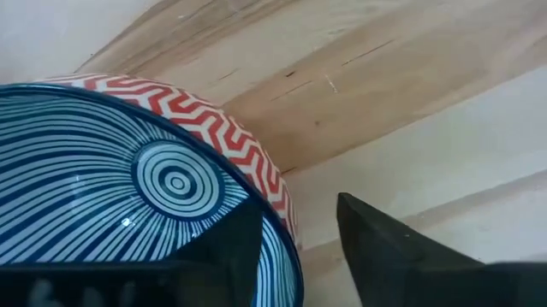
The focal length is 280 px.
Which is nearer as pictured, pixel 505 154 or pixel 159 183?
pixel 505 154

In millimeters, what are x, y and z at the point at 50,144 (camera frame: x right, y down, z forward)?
(-91, -4, 113)

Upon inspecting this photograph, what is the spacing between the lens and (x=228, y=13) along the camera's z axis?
0.334 ft

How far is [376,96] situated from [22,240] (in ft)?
0.53

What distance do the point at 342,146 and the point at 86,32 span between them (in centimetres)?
11.6

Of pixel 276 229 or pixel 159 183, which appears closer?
pixel 276 229

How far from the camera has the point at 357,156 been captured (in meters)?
0.12

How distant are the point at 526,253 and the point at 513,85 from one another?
8.8cm

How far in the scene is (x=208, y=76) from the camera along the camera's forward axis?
0.11 metres

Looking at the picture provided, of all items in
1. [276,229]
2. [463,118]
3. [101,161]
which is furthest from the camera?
[101,161]

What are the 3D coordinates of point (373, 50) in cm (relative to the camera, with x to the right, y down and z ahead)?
(3.6, -3.7, 10.1)

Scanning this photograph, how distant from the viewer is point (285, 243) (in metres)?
0.08

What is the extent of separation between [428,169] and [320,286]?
3.66 inches

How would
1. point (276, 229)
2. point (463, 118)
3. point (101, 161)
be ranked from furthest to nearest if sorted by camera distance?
point (101, 161), point (463, 118), point (276, 229)

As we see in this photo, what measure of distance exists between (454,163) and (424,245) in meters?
0.07

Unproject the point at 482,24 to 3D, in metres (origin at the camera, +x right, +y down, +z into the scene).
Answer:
(0.070, -0.044, 0.092)

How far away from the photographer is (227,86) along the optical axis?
11.5 centimetres

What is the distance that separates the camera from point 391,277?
0.07m

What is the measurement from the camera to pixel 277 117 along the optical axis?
0.12m

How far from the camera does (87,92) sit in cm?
7.2

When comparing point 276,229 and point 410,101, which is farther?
point 410,101

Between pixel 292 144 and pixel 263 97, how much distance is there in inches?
0.96

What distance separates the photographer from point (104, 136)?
120 millimetres
